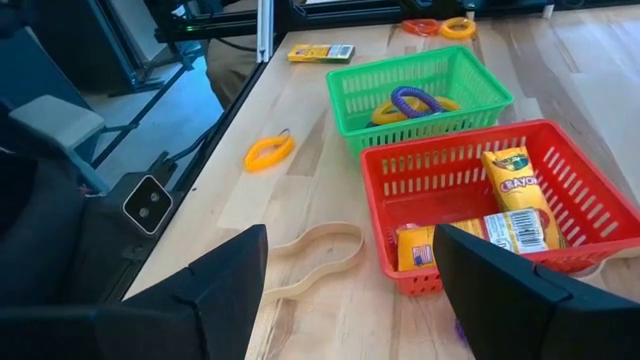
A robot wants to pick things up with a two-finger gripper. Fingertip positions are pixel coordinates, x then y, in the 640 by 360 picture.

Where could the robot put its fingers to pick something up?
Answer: [[324, 206], [325, 258]]

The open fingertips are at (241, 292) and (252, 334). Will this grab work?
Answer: No

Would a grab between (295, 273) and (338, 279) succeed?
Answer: No

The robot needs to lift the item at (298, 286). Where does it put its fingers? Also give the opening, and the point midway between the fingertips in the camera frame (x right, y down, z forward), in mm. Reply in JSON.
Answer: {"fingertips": [[313, 260], [329, 288]], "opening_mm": 27, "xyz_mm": [-4, 73, 253]}

